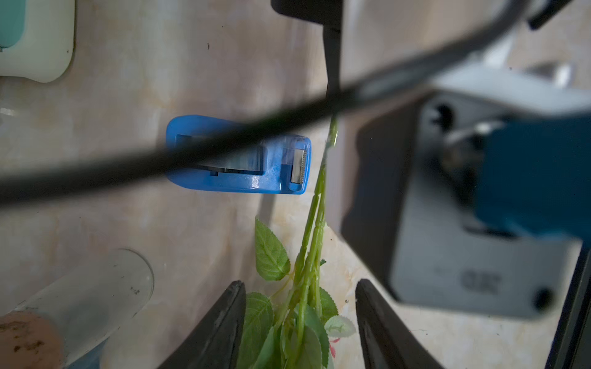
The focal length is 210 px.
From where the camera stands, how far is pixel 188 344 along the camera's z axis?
6.3cm

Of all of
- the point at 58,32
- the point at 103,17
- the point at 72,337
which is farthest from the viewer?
the point at 103,17

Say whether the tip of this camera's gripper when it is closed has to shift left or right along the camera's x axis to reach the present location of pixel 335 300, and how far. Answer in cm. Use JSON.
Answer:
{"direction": "right", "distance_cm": 3.9}

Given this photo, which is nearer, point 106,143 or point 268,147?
point 268,147

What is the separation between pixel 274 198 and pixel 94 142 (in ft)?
0.608

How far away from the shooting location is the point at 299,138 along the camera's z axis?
16.8 centimetres

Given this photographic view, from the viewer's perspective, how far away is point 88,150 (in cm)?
20.4

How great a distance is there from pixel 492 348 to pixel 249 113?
0.350 meters

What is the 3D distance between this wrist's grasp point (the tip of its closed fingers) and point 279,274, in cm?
7.0

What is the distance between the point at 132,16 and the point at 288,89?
161mm

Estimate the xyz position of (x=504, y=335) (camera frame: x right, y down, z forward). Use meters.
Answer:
(0.223, 0.162, 0.224)

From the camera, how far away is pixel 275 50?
199 mm

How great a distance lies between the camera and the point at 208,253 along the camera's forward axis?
0.213 m

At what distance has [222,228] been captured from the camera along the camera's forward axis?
21.2cm

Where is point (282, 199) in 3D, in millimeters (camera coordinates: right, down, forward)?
(-16, 21, 210)

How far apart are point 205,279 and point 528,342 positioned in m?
0.354

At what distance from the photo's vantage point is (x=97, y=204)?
0.684 feet

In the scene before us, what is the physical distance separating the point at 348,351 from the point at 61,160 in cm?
34.8

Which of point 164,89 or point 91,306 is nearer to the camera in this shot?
point 91,306

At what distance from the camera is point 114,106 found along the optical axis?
201 mm

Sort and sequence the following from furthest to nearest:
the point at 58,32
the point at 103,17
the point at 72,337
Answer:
1. the point at 103,17
2. the point at 58,32
3. the point at 72,337

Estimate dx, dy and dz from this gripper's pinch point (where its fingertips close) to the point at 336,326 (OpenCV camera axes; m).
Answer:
(0.029, 0.057, 0.063)

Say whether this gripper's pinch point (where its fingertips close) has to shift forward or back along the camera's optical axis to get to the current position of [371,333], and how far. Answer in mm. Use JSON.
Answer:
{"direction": "back", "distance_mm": 24}

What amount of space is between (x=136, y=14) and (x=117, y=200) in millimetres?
170

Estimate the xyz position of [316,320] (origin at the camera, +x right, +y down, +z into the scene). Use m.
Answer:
(0.012, 0.089, 0.136)

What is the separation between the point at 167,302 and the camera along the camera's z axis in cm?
21.7
